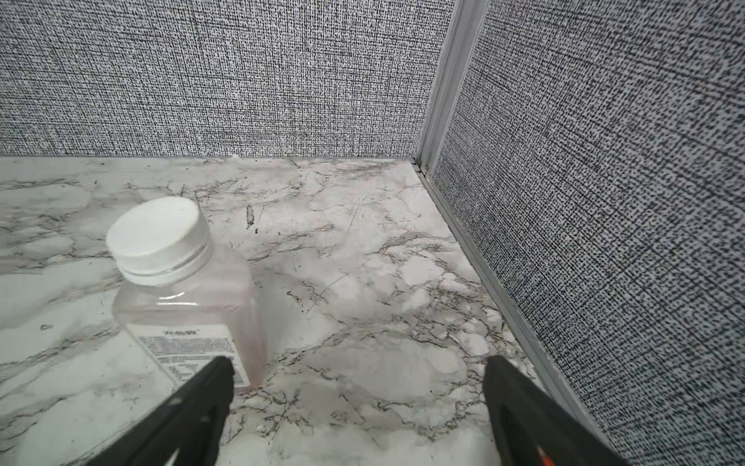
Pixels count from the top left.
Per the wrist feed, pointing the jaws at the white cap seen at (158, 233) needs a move up.
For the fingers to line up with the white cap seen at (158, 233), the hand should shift 10 centimeters left.
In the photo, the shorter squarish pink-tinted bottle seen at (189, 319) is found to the left of the gripper.
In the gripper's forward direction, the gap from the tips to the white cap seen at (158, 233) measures 4 centimeters.
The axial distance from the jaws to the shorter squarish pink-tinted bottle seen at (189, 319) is 4 centimeters.
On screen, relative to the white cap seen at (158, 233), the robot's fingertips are lower.
